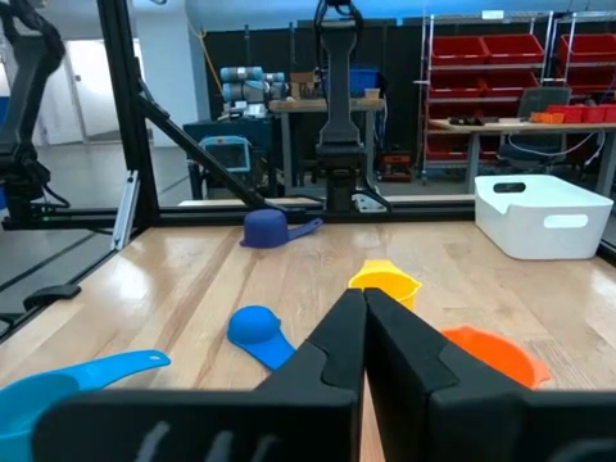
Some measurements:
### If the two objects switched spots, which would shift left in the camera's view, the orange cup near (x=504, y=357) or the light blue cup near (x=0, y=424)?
the orange cup

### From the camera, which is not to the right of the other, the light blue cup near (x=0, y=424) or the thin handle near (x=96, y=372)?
the light blue cup

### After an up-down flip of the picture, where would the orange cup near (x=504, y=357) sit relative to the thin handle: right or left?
right

